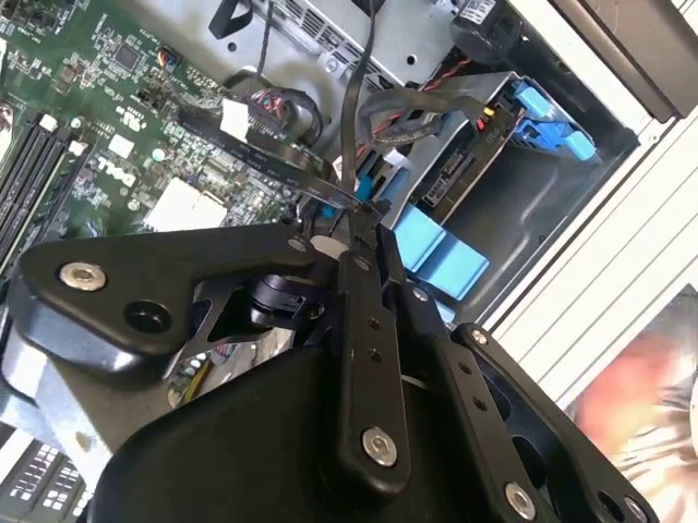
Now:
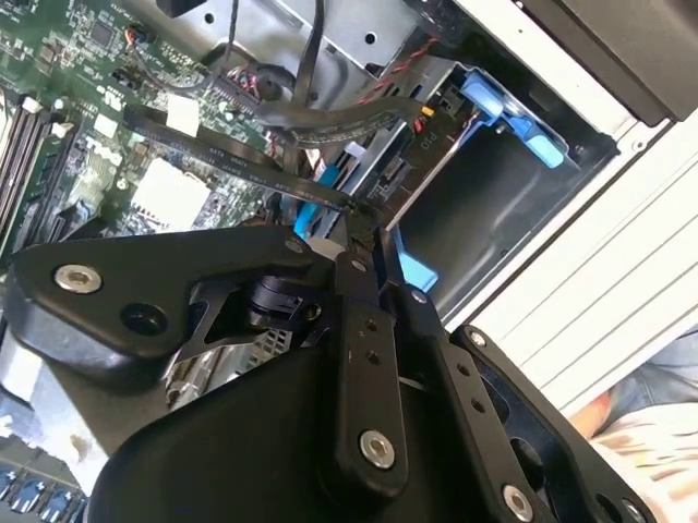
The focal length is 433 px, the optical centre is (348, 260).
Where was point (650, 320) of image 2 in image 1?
[615, 320]
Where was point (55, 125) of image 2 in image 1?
[73, 143]
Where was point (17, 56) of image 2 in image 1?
[34, 75]
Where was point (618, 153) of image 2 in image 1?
[639, 144]
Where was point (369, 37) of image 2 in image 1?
[410, 59]
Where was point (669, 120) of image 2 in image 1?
[674, 117]
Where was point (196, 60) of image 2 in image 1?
[220, 84]
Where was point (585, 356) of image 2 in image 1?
[564, 358]
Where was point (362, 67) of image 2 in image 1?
[403, 84]
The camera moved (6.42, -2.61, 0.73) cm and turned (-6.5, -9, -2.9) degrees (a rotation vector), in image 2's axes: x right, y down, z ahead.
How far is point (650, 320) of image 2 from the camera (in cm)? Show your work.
Same point in image 1: (615, 320)
Lens distortion: small
With the camera's turn undone = (615, 320) rotated by (6.5, 9, 2.9) degrees = (713, 291)
Shift in x = 713 − 650 = 63 px
Pixels from centre = 713 − 348 = 365 px
Depth = (focal length × move right − pixels from centre × move ahead) / shift = (433 × 6.42 − 365 × 0.73) / 63 = (2779.86 − 266.45) / 63 = 2513.41 / 63 = 39.9 cm
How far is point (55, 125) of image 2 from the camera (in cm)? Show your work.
Same point in image 1: (73, 143)
Lens distortion: small
With the camera's turn undone = (73, 143) rotated by (6.5, 9, 2.9) degrees = (159, 89)
Shift in x = 159 − 55 = 104 px
Pixels from centre = 159 − 348 = -189 px
Depth = (focal length × move right − pixels from centre × move ahead) / shift = (433 × 6.42 − (-189) × 0.73) / 104 = (2779.86 − (-137.97)) / 104 = 2917.83 / 104 = 28.1 cm
